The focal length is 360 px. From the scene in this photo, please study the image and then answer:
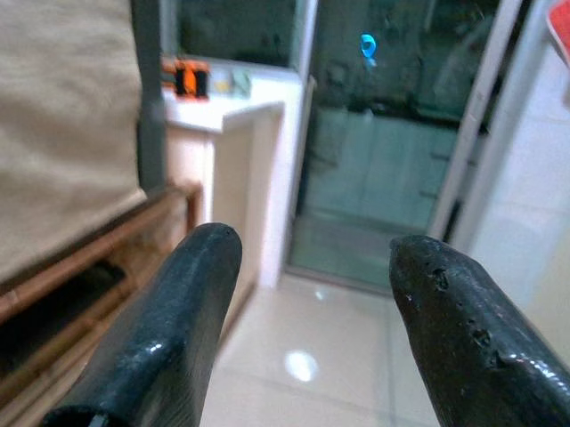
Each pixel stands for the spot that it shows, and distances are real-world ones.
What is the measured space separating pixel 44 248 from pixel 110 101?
0.230 metres

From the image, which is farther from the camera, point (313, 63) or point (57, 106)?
point (313, 63)

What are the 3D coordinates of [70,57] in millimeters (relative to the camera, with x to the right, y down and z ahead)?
(-275, -196, 461)

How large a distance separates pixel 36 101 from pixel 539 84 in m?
1.202

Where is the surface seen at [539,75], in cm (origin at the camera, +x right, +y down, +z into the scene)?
(71.5, -37.8, 100.7)

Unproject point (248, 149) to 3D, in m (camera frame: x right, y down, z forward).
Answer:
(-0.105, -0.174, 1.035)

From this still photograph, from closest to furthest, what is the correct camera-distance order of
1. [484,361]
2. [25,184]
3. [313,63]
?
[484,361] < [25,184] < [313,63]

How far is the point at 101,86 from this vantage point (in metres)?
0.516

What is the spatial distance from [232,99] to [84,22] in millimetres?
631

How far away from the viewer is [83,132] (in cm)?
49.9

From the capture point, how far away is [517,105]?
109.0 centimetres

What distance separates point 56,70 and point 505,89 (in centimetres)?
125.4

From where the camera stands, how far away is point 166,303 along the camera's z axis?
0.205 ft

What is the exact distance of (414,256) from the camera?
0.087 m

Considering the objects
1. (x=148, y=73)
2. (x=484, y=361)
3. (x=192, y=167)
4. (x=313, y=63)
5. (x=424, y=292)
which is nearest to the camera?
(x=484, y=361)

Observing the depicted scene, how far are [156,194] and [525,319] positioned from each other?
71.4 cm

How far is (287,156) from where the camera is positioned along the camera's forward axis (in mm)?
1305

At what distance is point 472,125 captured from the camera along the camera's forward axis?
1.244 metres

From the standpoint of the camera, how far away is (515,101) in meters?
1.103

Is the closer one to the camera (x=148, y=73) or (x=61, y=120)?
(x=61, y=120)

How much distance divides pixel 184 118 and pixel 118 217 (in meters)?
0.297

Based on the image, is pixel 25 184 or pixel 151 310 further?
pixel 25 184

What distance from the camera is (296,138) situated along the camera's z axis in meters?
1.278
